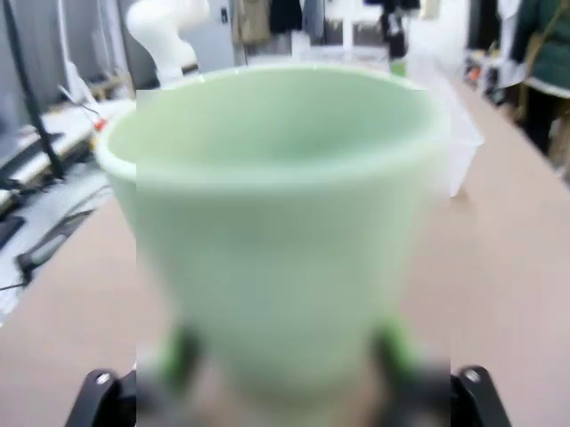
If you measured straight from the point at [125, 366] to the point at [430, 237] with a ruler, what would you get? No need to be exact. Tell me briefly.
Answer: Close to 10 inches.
In this picture, how far from the camera is the point at [425, 213]? No need to be exact. Tell me briefly.
Answer: It's 11 inches away.
Which is nearer to us in this shot, the point at [479, 111] or the point at [508, 398]? Tell me briefly.
Answer: The point at [508, 398] is in front.
Depth to the point at [498, 237], please. No need to be exact. Tell me briefly.
Answer: Estimated at 10 inches.
what is distance of the point at [483, 49] to the camera
No need to be exact. Tell me briefly.
Answer: Roughly 114 inches.
What distance separates the point at [125, 366] from the camera? No need to be exact. Tell me briefly.
Answer: I'd say 7 inches.
Tell me how far into the scene the point at [430, 237] sits, measured from the camera. No need to be exact. Tell me briefly.
Answer: It's roughly 10 inches from the lens.
How far do you reckon the point at [508, 398] is from the point at [498, 237]? No need to be exact. Tell me briefly.
Answer: About 6 inches apart.
